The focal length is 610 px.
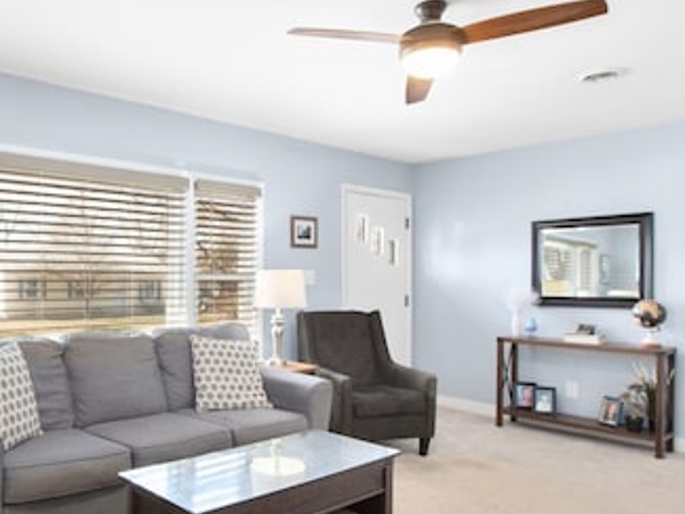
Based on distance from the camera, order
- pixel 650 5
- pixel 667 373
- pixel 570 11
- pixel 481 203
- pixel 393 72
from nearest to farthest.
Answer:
pixel 570 11, pixel 650 5, pixel 393 72, pixel 667 373, pixel 481 203

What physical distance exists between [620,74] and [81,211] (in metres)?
3.24

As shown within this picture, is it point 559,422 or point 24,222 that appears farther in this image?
point 559,422

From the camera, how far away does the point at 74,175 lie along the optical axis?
3503 mm

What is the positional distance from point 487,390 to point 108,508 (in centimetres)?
396

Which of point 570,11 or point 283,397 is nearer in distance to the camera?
point 570,11

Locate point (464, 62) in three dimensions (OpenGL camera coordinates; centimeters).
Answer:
(61, 103, -348)

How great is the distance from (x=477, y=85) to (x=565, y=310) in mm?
2345

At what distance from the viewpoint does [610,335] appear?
5156 mm

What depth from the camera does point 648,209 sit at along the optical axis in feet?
16.6

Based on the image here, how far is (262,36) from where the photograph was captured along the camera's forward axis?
3003mm

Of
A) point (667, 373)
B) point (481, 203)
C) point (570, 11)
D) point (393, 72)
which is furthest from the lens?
point (481, 203)

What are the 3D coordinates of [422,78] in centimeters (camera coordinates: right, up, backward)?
(33, 78, -287)

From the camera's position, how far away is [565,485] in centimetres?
382

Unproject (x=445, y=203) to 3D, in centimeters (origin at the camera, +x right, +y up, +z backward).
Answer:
(93, 50, -612)

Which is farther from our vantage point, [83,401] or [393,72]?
[393,72]

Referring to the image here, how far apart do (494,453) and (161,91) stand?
3329 mm

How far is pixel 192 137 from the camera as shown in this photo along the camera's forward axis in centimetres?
426

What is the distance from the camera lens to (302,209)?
509 cm

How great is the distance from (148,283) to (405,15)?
229 centimetres

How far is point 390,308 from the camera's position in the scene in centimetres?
594

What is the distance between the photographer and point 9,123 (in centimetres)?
326

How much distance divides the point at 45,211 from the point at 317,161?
246 cm
